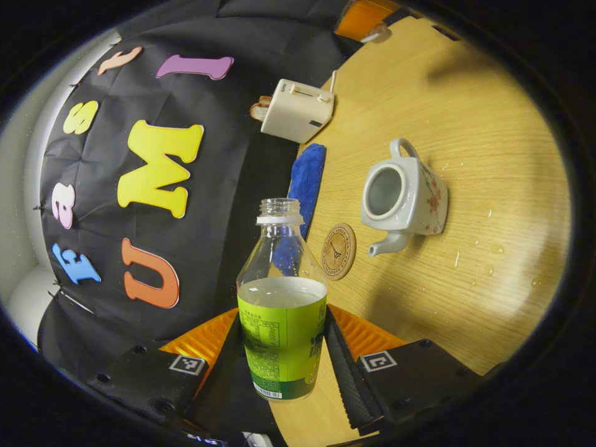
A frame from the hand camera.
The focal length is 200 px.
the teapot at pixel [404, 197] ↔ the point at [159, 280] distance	71.9 centimetres
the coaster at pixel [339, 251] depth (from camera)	27.8 centimetres
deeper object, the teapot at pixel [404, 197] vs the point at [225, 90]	the point at [225, 90]
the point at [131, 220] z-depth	47.2 centimetres
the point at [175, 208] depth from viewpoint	50.0 centimetres
